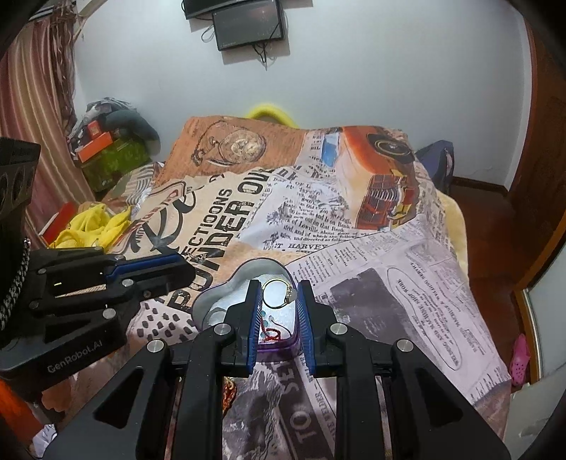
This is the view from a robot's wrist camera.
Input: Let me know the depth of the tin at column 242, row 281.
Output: 21.7 cm
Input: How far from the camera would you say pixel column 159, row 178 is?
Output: 56.6 cm
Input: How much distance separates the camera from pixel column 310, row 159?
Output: 53.7 cm
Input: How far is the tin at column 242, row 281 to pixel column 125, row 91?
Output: 189.9 cm
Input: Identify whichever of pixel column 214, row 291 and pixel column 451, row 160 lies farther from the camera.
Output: Pixel column 451, row 160
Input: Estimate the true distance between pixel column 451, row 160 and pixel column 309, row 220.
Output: 124.4 cm
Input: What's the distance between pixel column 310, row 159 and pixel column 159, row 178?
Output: 43.5 cm
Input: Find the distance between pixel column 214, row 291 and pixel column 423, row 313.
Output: 20.4 cm
